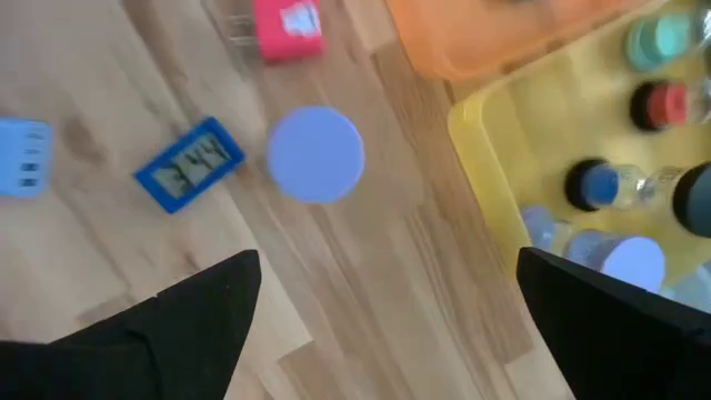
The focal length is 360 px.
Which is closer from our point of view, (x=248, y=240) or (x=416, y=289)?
(x=248, y=240)

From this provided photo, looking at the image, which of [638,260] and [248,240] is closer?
[638,260]

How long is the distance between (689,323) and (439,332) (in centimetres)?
25.7

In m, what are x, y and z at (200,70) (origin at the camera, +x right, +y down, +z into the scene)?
(-0.107, -0.086, 0.237)

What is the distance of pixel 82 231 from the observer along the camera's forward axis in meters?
0.237

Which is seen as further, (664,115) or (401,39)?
(664,115)

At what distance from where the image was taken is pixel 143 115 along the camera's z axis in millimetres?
234

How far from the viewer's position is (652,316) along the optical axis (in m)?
0.065

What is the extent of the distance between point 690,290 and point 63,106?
457 mm

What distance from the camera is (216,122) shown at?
0.233 metres

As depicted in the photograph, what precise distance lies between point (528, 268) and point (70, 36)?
0.928 ft

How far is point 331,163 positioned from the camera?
16.3 centimetres

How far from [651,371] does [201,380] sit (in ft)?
0.284

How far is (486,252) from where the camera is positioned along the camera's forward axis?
0.985ft

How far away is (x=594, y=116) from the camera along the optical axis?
300 millimetres

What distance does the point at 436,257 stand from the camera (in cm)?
29.1

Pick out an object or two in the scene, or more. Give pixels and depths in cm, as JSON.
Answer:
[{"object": "blue clock", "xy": [190, 162], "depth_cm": 23.3}, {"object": "lavender hourglass", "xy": [317, 153], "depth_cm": 16.1}, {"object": "yellow tray", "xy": [489, 167], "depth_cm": 22.9}, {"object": "pink block", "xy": [287, 26], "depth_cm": 21.3}]

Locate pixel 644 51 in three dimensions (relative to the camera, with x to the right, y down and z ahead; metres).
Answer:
(0.222, -0.116, 0.280)
